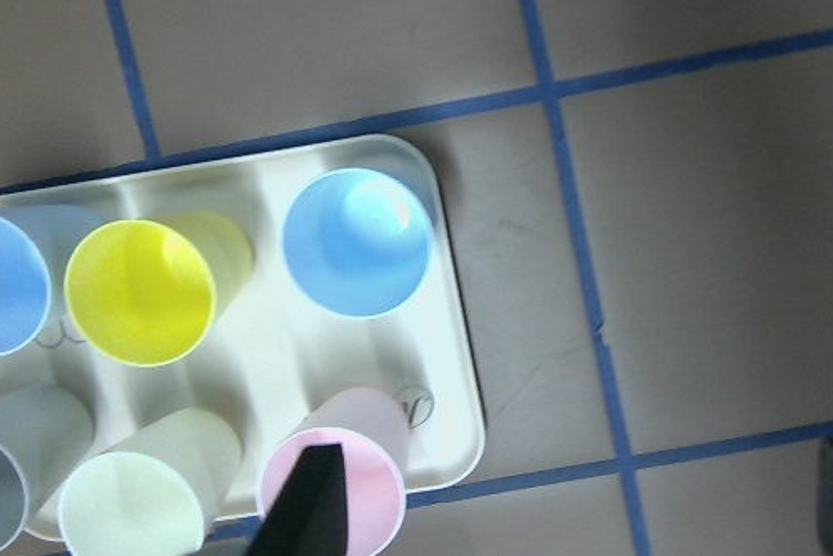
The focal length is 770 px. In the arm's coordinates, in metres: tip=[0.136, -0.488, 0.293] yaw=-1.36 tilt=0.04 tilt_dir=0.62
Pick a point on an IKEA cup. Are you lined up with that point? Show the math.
IKEA cup: at (151, 281)
Spot straight below the gripper: (549, 234)
Offset right in the image ≈ -0.215 m
Offset up in the image ≈ -0.012 m
Image right, in the arm's axes = (cos(yaw), sin(yaw)) = (cos(-1.36), sin(-1.36)) = (0.209, -0.978)
Image up, in the arm's axes = (-sin(yaw), cos(yaw)) = (0.978, 0.209)
Move = offset right * image right + offset up * image up = -0.215 * (0.209, -0.978) + (-0.012) * (0.978, 0.209) = (-0.057, 0.208) m
Target = tip + move = (0.136, -0.488) + (-0.057, 0.208) = (0.079, -0.280) m
Length of the move = sqrt((-0.057)^2 + 0.208^2) = 0.216 m
Lined up (within 0.02 m)? 0.216 >= 0.02, so no
